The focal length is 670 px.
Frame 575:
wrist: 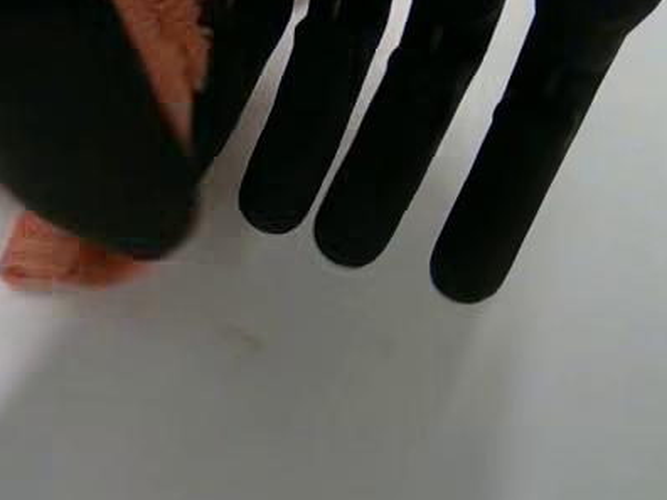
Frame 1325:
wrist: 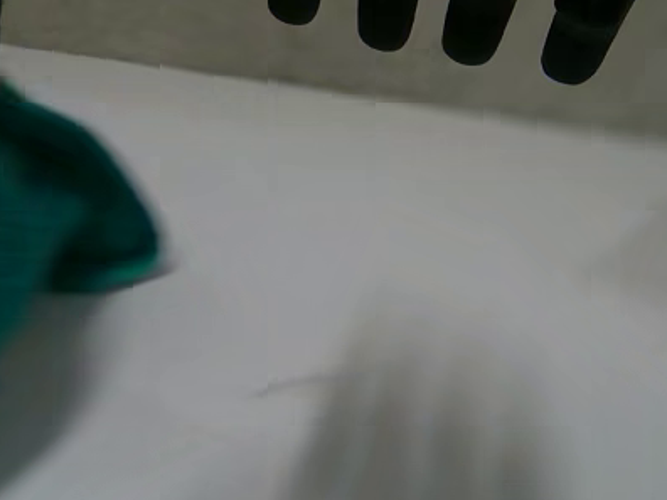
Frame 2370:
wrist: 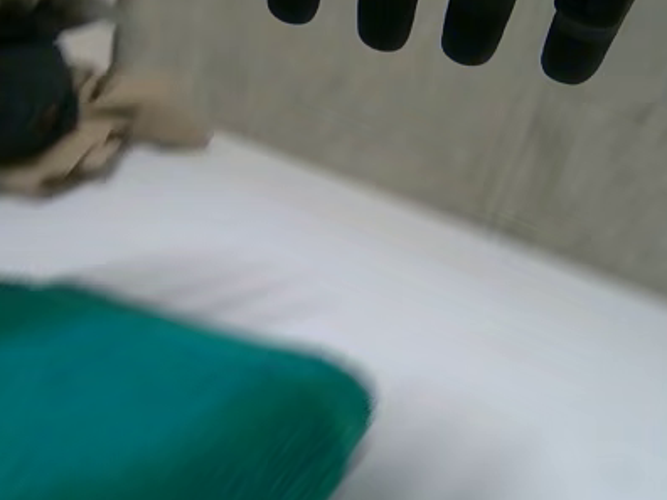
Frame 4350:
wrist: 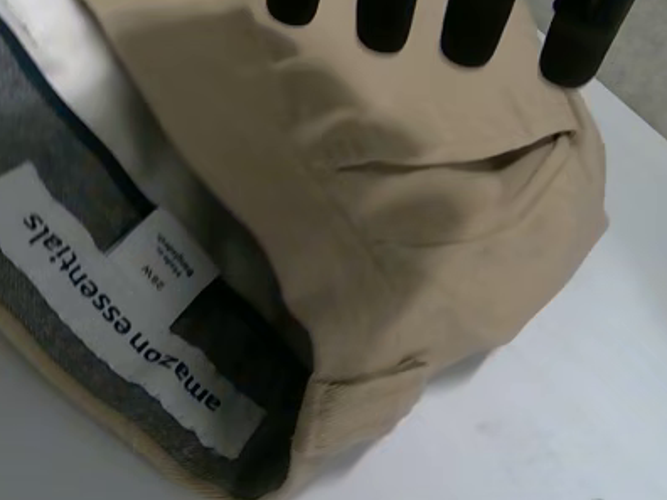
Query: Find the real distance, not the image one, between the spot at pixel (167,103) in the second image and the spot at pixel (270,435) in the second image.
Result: Approx. 0.473 m
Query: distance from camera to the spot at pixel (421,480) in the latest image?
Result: Approx. 0.168 m
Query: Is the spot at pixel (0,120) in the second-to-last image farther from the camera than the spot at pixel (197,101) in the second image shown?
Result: No
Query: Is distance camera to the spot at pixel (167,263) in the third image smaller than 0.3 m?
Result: No
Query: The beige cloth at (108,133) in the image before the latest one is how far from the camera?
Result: Approx. 0.571 m
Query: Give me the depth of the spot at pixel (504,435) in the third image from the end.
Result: Approx. 0.266 m
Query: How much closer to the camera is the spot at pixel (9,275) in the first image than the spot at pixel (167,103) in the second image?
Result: 0.513 m
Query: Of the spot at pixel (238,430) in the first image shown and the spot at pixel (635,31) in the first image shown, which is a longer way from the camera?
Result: The spot at pixel (635,31) in the first image shown
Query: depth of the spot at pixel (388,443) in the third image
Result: Approx. 0.298 m
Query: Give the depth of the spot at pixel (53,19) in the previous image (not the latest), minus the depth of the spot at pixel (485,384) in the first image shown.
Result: 0.404 m
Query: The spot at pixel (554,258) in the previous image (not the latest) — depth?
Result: Approx. 0.673 m
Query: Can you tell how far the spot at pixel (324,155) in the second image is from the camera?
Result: Approx. 0.543 m
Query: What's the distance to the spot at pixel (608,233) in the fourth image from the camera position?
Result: Approx. 0.375 m
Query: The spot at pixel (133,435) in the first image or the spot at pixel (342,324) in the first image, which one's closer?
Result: The spot at pixel (133,435) in the first image
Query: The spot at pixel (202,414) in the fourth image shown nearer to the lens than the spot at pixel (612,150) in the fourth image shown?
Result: Yes
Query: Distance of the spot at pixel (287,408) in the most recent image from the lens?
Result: Approx. 0.157 m
